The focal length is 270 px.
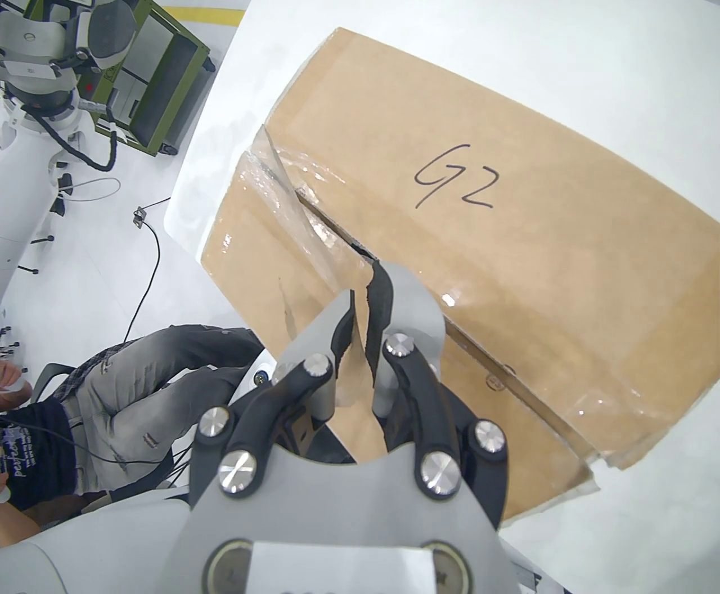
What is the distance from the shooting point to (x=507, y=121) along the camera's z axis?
0.144m

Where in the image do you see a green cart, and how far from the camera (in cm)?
[152,73], 135.0 cm

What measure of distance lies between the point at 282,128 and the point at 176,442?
0.981 meters

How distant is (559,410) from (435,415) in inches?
4.58

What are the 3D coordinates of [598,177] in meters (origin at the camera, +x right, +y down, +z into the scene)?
(0.131, -0.059, 0.126)

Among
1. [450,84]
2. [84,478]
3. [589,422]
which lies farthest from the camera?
[84,478]

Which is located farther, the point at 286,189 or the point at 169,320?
the point at 169,320

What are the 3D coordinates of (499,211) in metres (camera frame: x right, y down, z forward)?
(0.086, -0.045, 0.144)

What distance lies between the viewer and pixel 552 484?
0.136m

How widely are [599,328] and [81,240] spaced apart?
2.961 meters

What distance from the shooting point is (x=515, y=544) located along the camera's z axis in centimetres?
28.1

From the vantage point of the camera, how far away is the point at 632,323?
0.122 metres

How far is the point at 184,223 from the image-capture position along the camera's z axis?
0.529 meters

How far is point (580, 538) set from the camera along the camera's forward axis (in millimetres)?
252

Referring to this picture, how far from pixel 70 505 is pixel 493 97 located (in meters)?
1.203

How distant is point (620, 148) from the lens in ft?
0.768

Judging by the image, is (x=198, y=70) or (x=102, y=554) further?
(x=198, y=70)

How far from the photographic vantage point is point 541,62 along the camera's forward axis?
0.860 ft
